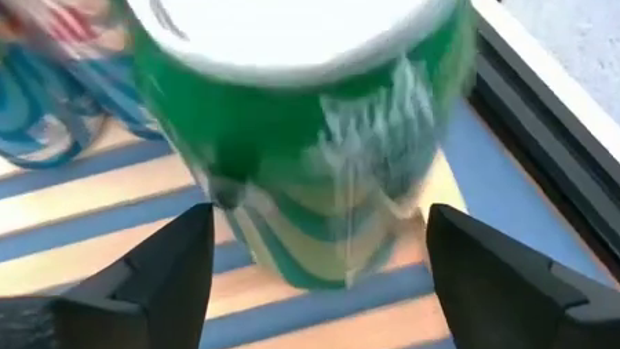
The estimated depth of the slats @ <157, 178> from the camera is 187 millimetres.
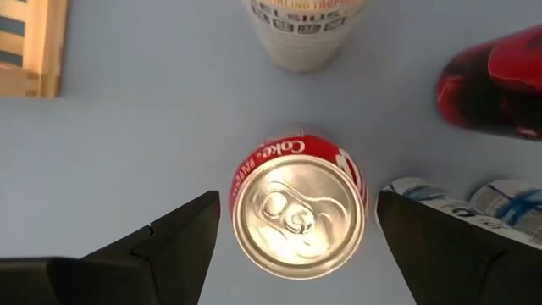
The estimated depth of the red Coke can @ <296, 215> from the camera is 106 millimetres.
